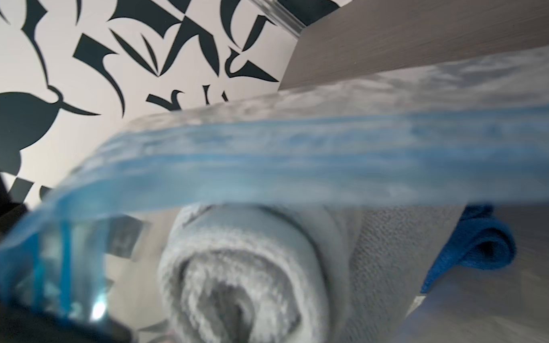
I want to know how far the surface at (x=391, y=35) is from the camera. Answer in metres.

0.443

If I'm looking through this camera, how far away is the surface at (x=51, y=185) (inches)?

22.5

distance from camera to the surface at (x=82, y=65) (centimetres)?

56.6

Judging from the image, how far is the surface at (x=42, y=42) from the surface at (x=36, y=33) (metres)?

0.020

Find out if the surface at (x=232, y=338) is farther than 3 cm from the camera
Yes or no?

Yes.

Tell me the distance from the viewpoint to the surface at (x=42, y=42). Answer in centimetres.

52.6

